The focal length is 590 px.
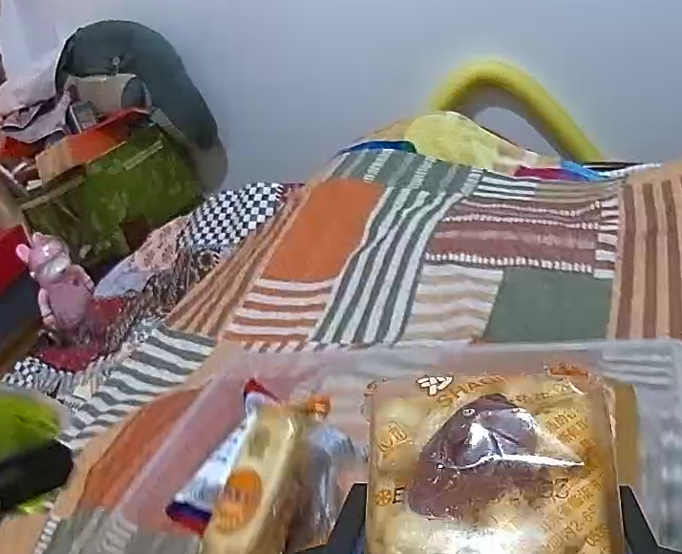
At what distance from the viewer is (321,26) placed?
156.5 centimetres

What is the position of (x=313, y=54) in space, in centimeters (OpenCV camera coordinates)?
(-10.3, -63.4, 161.9)

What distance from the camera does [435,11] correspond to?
1.435 m

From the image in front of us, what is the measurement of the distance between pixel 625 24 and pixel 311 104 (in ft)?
2.941

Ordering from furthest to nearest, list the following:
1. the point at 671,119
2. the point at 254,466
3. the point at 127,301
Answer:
1. the point at 671,119
2. the point at 127,301
3. the point at 254,466

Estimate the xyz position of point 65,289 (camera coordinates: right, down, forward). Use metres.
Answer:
(-0.562, 0.008, 1.104)

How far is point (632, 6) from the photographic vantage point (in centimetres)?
122.3

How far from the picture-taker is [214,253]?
1128 mm

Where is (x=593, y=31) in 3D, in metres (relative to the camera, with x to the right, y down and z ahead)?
(0.591, -0.640, 1.301)

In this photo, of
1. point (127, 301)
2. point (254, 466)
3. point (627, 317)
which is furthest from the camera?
point (127, 301)

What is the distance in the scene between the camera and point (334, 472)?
0.266m

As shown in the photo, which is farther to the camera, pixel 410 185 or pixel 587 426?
pixel 410 185

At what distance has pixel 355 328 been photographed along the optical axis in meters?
0.592

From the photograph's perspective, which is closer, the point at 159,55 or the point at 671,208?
the point at 671,208

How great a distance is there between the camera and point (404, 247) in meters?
0.645

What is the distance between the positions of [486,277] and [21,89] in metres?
1.782

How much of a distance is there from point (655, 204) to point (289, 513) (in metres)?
0.540

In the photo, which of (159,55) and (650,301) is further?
(159,55)

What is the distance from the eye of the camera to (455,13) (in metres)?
1.416

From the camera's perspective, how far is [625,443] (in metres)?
0.193

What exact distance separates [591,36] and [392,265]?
105.7cm

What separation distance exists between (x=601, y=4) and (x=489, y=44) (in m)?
0.308

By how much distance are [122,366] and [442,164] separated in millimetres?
497
